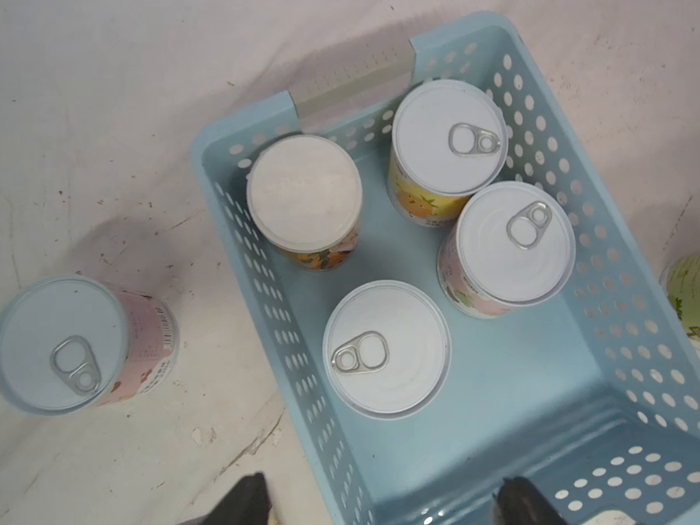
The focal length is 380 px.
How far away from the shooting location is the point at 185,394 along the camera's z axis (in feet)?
0.914

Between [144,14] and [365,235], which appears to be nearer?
[365,235]

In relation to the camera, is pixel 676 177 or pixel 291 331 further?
pixel 676 177

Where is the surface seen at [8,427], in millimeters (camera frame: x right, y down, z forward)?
(-234, 108, 281)

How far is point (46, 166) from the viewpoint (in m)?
0.320

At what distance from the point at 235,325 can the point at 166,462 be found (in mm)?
98

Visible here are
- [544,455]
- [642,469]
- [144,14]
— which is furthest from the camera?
[144,14]

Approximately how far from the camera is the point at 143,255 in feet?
0.989

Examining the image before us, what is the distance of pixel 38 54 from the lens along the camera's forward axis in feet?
1.114

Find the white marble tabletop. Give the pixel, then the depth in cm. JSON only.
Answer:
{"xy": [33, 100], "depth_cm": 33.1}

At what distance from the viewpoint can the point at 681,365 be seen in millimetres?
193

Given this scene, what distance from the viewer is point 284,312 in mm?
260

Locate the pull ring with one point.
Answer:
(473, 142)

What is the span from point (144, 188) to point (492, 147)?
25.9 centimetres

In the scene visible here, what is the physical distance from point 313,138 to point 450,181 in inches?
3.44

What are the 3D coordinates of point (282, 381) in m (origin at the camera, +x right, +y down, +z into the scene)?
(-0.034, 0.058, 0.196)

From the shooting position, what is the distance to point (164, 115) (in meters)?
0.324

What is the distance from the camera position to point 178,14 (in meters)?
0.342

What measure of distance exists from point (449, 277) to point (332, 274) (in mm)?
87

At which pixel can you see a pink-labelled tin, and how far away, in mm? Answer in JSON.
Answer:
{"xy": [59, 343], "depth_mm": 231}
